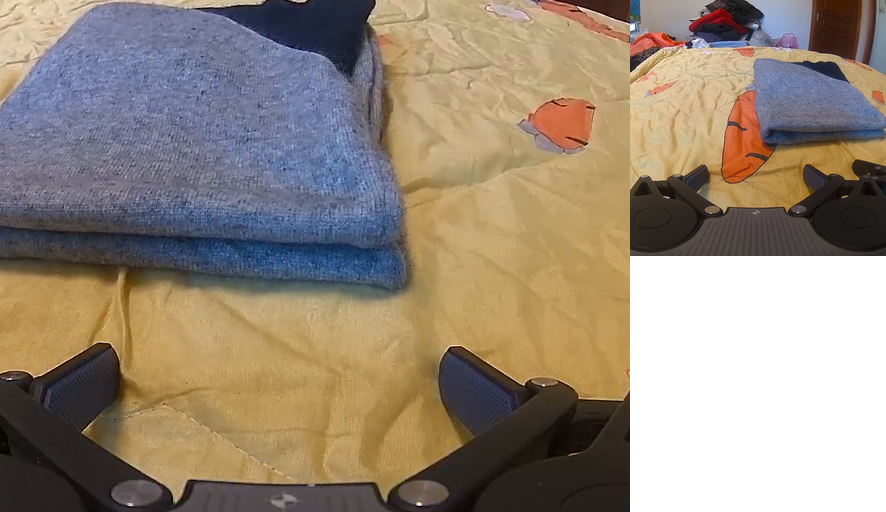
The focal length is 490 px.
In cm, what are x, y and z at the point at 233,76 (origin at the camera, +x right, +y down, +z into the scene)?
(-4.0, -9.0, 23.2)

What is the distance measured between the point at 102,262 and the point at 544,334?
16.4 centimetres

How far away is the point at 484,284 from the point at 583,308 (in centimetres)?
4.3

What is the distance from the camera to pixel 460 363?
12.6 cm

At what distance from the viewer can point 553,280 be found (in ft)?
0.59

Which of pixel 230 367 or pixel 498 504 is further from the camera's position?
pixel 230 367

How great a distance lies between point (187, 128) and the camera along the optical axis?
8.22 inches

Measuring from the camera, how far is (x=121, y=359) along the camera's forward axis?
5.66 inches

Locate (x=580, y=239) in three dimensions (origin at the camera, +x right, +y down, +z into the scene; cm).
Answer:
(12.3, -0.7, 20.1)

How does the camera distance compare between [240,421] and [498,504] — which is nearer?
[498,504]

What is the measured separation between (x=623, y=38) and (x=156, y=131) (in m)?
0.61

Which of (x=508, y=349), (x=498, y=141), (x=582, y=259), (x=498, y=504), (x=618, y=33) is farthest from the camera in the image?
(x=618, y=33)

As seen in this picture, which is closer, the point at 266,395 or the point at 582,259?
the point at 266,395

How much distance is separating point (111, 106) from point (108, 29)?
82 mm

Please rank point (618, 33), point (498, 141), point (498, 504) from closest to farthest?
1. point (498, 504)
2. point (498, 141)
3. point (618, 33)

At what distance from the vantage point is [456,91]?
12.40 inches

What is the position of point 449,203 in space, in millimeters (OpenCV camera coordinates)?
(62, -24, 216)

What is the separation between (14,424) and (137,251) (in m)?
0.10

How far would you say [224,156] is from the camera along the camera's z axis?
19.7 cm

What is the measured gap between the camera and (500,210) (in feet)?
0.70

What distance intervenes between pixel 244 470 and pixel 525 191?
18.5 cm

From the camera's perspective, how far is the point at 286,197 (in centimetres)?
16.9

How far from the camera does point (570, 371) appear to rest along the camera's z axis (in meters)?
0.15
